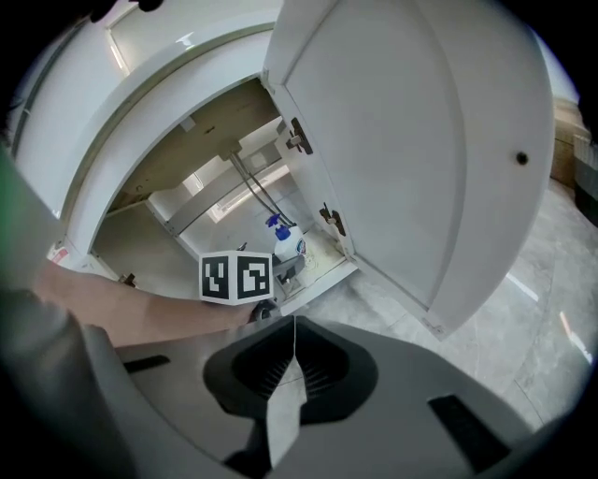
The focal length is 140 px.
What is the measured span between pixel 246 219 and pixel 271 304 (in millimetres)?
568

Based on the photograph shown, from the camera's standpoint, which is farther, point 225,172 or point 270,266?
point 225,172

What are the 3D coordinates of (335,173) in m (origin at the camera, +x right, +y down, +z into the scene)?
(0.057, -0.103, 0.192)

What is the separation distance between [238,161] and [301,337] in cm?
48.9

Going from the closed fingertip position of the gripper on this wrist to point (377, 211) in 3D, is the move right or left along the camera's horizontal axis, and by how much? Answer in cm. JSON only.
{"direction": "right", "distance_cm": 10.8}

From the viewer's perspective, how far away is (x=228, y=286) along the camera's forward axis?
0.147 m

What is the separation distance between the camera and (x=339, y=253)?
402mm

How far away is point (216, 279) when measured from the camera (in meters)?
0.154

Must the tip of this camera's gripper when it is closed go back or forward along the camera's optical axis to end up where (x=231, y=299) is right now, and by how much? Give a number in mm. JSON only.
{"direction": "forward", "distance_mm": 37}

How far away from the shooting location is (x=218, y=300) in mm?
149

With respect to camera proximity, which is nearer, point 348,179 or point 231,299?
point 231,299

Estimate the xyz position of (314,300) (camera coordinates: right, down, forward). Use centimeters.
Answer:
(7.1, 24.0, 56.2)

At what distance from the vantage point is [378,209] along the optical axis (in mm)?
157

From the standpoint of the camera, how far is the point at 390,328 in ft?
1.143

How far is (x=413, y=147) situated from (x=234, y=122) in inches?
14.60

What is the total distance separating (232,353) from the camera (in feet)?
0.179

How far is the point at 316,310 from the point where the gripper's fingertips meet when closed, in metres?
0.478

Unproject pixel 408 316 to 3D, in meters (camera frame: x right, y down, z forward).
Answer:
(0.343, 0.226, 0.339)

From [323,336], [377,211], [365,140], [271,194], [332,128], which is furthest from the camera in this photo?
[271,194]

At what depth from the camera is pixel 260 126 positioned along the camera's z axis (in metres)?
0.395

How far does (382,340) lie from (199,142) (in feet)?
1.447

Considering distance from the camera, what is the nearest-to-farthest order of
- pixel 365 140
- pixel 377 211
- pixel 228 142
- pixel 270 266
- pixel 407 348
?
pixel 407 348, pixel 365 140, pixel 377 211, pixel 270 266, pixel 228 142

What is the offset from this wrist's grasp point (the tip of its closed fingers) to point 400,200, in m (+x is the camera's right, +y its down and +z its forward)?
(0.108, -0.095, 0.011)

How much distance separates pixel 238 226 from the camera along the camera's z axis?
2.267ft

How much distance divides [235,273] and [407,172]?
7.69 inches

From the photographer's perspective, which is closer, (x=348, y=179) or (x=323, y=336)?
(x=323, y=336)

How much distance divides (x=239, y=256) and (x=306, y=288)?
26.5 cm
